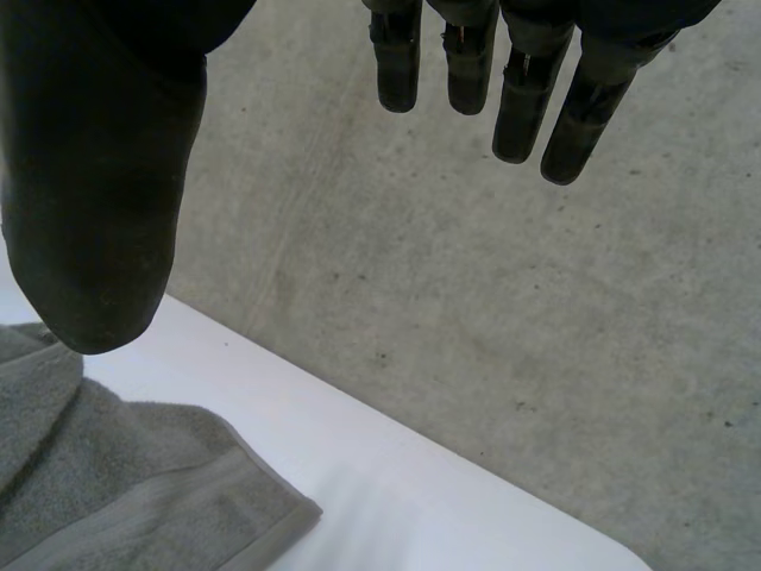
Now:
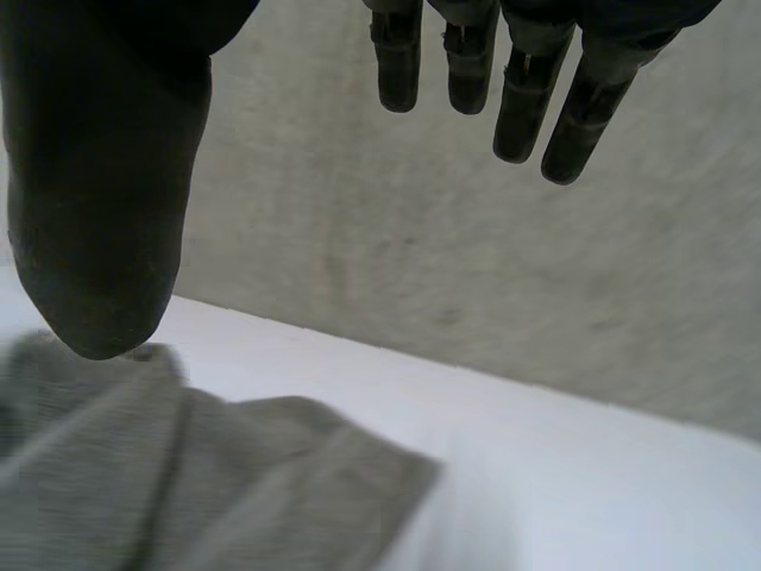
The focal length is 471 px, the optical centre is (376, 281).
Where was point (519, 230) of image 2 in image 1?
[466, 295]
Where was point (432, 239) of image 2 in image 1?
[383, 282]
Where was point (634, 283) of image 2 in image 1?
[559, 374]
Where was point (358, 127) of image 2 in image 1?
[340, 157]
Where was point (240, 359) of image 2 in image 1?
[163, 353]
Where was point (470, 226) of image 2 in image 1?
[422, 279]
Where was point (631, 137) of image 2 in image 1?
[589, 238]
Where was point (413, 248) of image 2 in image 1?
[363, 285]
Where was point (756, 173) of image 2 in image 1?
[690, 302]
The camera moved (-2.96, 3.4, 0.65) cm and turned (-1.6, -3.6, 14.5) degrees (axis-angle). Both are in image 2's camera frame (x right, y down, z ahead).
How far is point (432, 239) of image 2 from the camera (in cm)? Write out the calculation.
Match in image 1: (383, 282)
Lens distortion: small
Corrected for the turn = (383, 282) rotated by (1.6, 3.6, -14.5) degrees = (411, 263)
Shift in y = 263 - 239 = 24 px
Pixels from centre = 263 - 281 = -18 px
Depth = (focal length * move down - pixels from centre * move ahead) / shift = (471 * 3.4 - (-18) * 0.65) / 24 = (1601.4 - (-11.7)) / 24 = 1613.1 / 24 = 67.2 cm
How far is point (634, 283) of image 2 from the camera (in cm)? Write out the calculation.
Match in image 1: (559, 374)
Lens distortion: small
Corrected for the turn = (559, 374) rotated by (1.6, 3.6, -14.5) degrees = (609, 309)
Shift in y = 309 - 283 = 26 px
Pixels from centre = 309 - 281 = 28 px
Depth = (focal length * move down - pixels from centre * move ahead) / shift = (471 * 3.4 - 28 * 0.65) / 26 = (1601.4 - 18.2) / 26 = 1583.2 / 26 = 60.9 cm
